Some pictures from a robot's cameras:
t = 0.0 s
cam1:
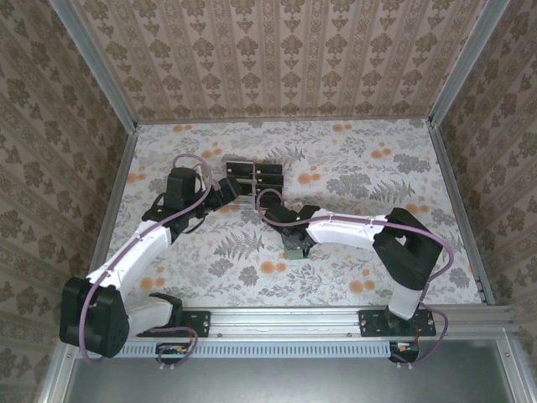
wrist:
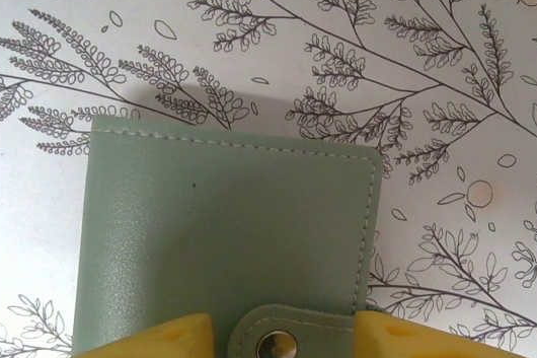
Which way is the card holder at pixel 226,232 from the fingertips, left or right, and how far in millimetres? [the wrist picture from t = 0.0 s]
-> Left by 14 mm
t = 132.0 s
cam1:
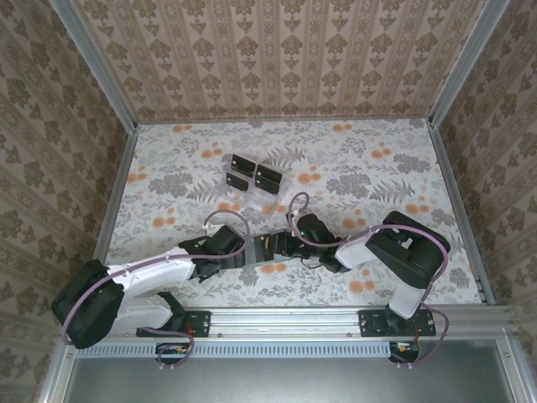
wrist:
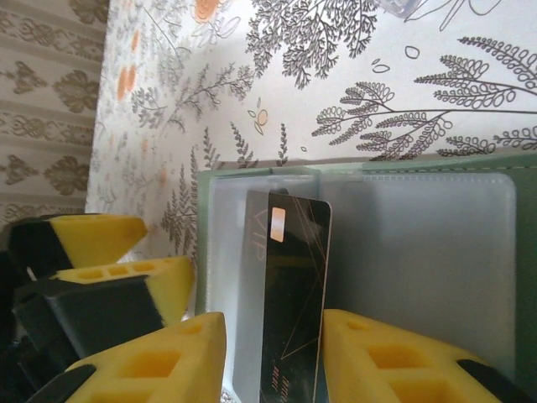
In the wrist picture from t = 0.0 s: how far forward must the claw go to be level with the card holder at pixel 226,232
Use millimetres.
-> 11 mm
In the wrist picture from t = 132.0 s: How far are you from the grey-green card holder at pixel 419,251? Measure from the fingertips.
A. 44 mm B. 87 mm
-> A
